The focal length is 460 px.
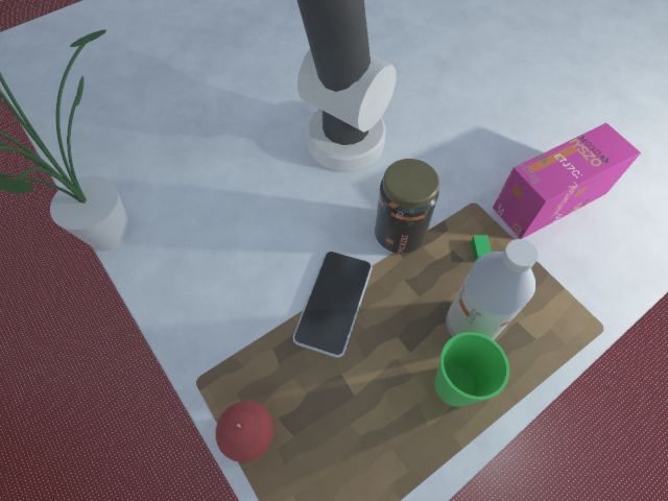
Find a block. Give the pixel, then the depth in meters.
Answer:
(480, 246), 0.647 meters

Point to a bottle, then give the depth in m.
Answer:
(494, 290), 0.474 m

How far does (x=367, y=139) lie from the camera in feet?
2.380

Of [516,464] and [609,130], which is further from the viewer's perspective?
[516,464]

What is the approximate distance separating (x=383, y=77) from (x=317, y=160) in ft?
0.562

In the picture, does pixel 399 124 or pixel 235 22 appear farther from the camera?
pixel 235 22

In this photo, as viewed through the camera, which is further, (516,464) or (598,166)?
(516,464)

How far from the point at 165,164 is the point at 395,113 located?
394 mm

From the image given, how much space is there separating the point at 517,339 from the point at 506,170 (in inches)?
11.10

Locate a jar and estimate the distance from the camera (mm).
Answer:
(406,205), 560 mm

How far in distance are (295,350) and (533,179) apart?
0.383 m

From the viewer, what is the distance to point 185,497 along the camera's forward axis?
1.170 metres

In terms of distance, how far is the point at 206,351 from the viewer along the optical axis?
595 millimetres

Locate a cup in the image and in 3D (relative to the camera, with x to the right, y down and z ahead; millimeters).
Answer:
(471, 370), at (168, 146, 566)

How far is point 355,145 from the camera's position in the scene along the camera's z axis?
719 millimetres

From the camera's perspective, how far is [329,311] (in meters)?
0.611

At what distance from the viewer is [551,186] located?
0.603 meters

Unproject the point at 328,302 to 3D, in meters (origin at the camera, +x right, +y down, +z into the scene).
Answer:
(-0.008, 0.069, 0.618)

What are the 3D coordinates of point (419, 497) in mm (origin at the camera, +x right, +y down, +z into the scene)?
(94, 273, 512)

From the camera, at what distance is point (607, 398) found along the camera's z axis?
128.4 cm

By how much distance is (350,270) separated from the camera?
64.1cm
